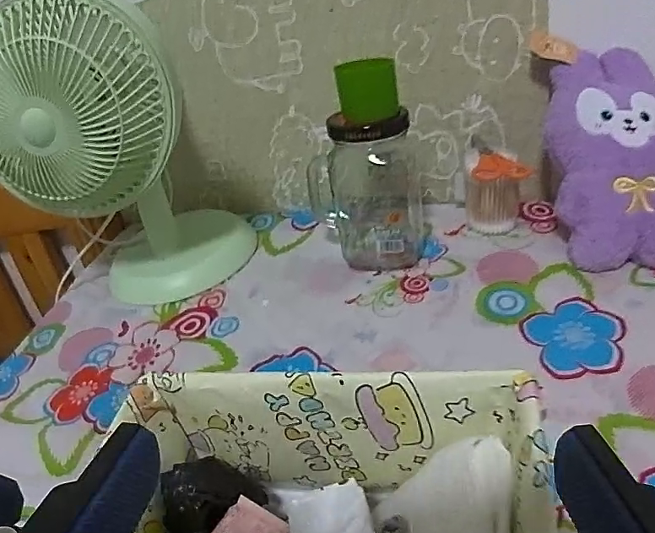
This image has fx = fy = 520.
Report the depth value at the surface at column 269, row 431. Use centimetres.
25.0 centimeters
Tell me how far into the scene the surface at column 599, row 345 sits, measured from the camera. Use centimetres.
34.7 centimeters
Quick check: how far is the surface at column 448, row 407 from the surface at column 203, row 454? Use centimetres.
14.2 centimeters
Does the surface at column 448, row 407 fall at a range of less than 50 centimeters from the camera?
Yes
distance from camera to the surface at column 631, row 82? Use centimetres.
41.5 centimeters
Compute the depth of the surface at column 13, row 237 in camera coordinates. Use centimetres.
71.4 centimeters
